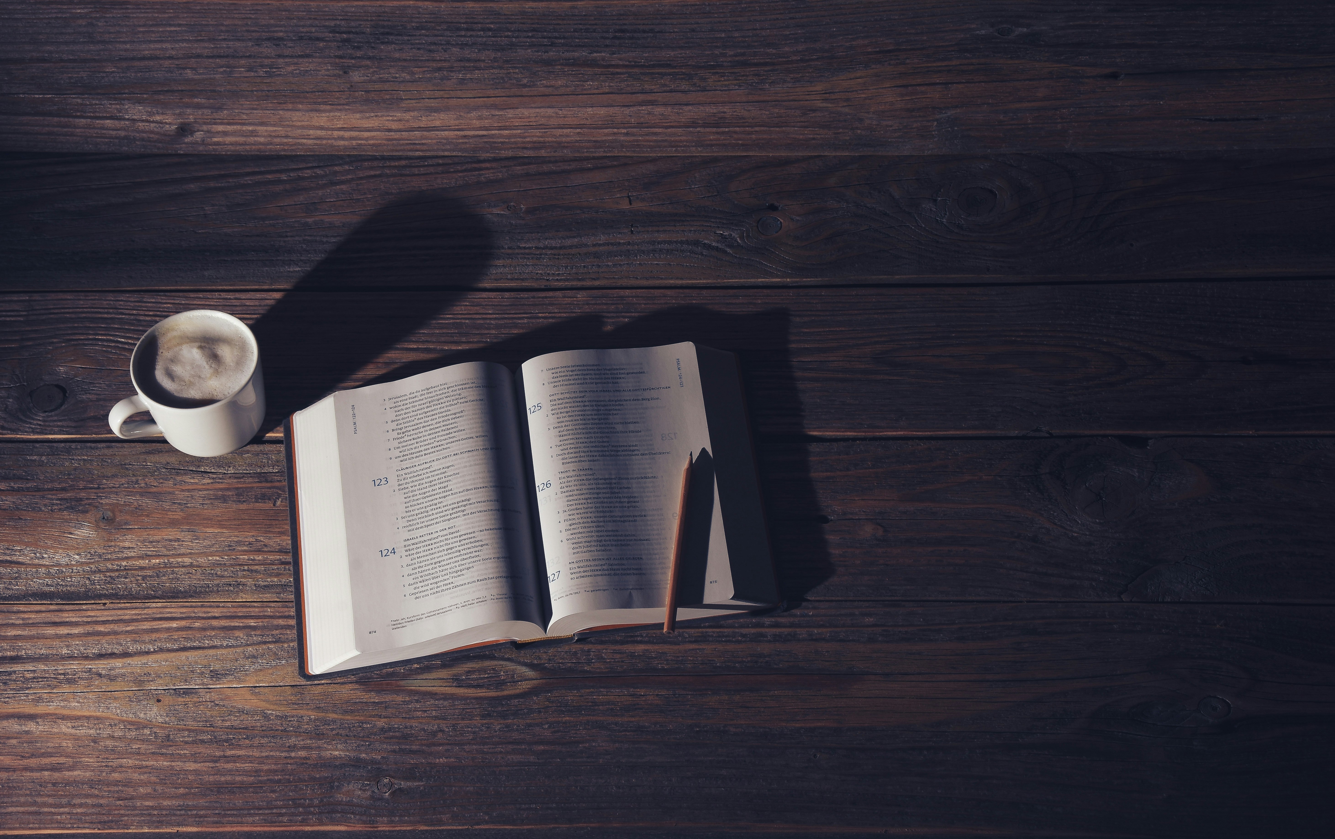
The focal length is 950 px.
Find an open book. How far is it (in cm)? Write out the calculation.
Position in the image: (522, 503)
Edges: (294, 543), (754, 467)
Span in the image = √((754 − 294)² + (543 − 467)²) = 466 px
Physical span ≈ 30.3 cm
Depth = focal length × physical span ÷ span in the image = 950 × 30.3 ÷ 466 = 61.8 cm
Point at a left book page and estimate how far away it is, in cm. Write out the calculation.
Position in the image: (413, 520)
Edges: (394, 659), (434, 371)
Span in the image = √((434 − 394)² + (659 − 371)²) = 291 px
Physical span ≈ 18.6 cm
Depth = focal length × physical span ÷ span in the image = 950 × 18.6 ÷ 291 = 60.7 cm
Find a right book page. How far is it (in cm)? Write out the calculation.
Position in the image: (638, 484)
Edges: (609, 351), (678, 618)
Span in the image = √((678 − 609)² + (618 − 351)²) = 276 px
Physical span ≈ 18.2 cm
Depth = focal length × physical span ÷ span in the image = 950 × 18.2 ÷ 276 = 62.6 cm
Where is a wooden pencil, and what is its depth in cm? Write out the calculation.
Position in the image: (677, 552)
Edges: (668, 631), (688, 455)
Span in the image = √((688 − 668)² + (631 − 455)²) = 177 px
Physical span ≈ 11.2 cm
Depth = focal length × physical span ÷ span in the image = 950 × 11.2 ÷ 177 = 60.1 cm
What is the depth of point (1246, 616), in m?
0.67
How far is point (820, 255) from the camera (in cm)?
75.3
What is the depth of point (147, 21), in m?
0.79
